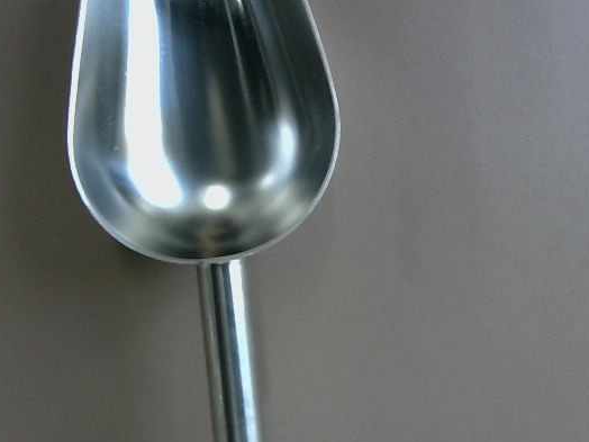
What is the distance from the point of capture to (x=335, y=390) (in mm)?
236

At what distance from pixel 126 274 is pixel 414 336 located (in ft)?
0.430

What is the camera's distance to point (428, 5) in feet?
0.729

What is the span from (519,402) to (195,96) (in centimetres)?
19.8

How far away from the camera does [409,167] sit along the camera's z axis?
0.749 ft

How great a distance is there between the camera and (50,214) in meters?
0.225

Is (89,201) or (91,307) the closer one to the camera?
(89,201)

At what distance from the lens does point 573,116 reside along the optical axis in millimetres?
229

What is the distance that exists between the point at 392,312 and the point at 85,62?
16.3 cm

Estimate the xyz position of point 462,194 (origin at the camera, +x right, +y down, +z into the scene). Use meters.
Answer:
(0.074, -0.012, 0.230)

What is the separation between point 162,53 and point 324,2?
0.236 ft

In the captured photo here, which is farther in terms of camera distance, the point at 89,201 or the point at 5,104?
the point at 5,104

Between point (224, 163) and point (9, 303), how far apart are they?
0.116m

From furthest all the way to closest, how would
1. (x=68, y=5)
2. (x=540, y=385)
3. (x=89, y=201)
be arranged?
1. (x=540, y=385)
2. (x=68, y=5)
3. (x=89, y=201)

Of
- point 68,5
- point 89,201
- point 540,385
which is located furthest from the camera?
point 540,385

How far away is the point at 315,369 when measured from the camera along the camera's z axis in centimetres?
23.5

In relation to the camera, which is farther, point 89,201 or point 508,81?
point 508,81

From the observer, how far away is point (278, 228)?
0.186 meters

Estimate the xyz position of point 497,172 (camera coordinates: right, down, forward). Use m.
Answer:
(0.089, -0.021, 0.230)

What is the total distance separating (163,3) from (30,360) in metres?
0.166

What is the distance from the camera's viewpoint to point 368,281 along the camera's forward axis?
0.762 feet

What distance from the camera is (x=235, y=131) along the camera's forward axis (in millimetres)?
212

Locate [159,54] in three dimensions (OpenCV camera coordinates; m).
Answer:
(-0.055, -0.068, 0.210)
